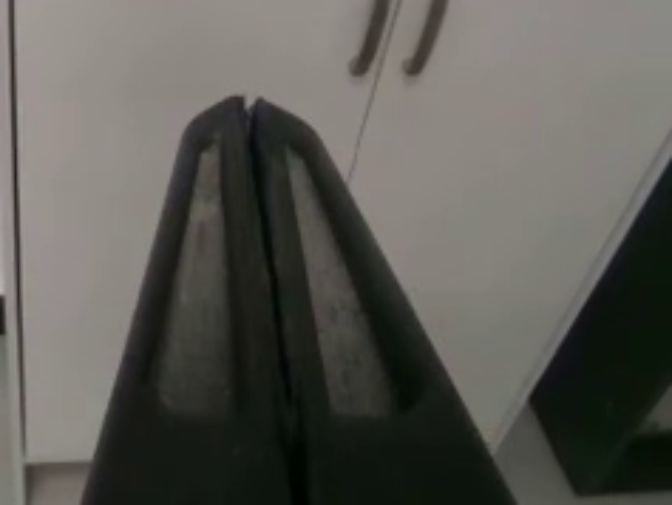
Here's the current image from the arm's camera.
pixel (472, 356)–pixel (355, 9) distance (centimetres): 37.5
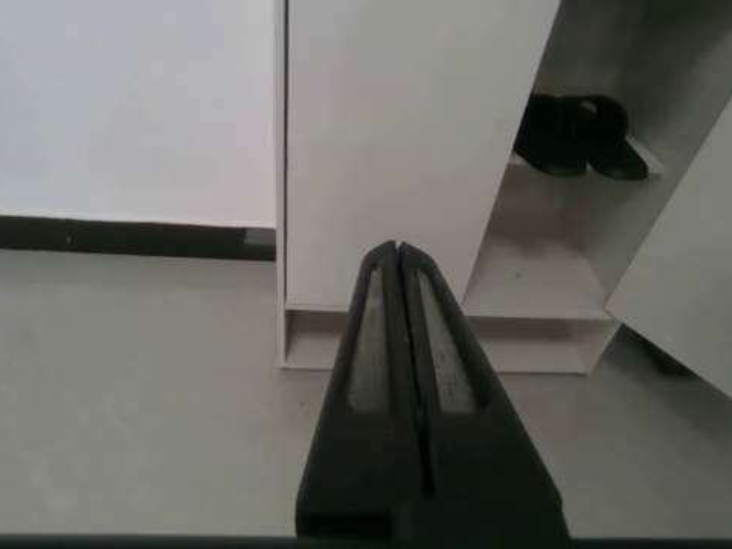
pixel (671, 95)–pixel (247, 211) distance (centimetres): 58.0
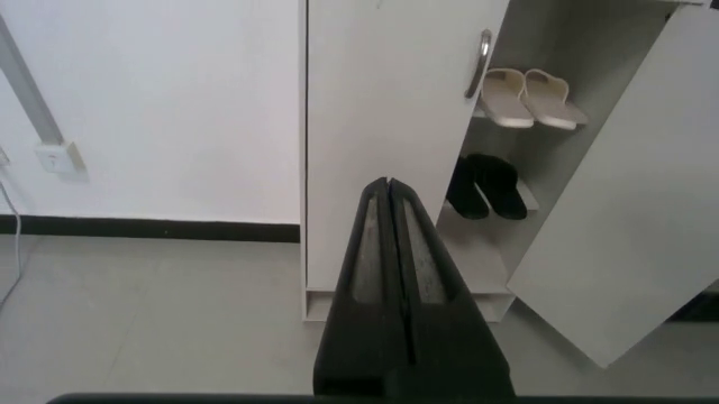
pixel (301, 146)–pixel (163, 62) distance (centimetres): 37.6
